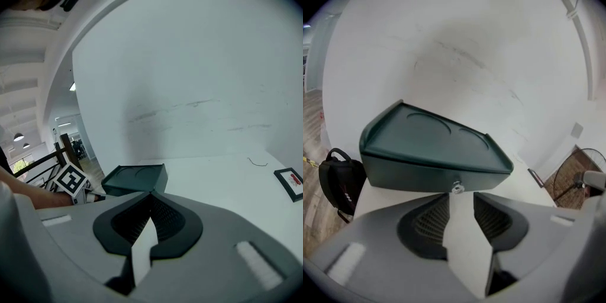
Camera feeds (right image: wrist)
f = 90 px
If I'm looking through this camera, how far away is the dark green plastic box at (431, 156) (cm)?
9.7 centimetres
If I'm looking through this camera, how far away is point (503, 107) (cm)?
39.0 centimetres
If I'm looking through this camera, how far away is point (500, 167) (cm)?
16.0 centimetres
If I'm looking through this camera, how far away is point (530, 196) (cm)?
25.5 centimetres
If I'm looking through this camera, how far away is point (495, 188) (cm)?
21.6 centimetres
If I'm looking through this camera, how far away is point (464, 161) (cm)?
11.8 centimetres
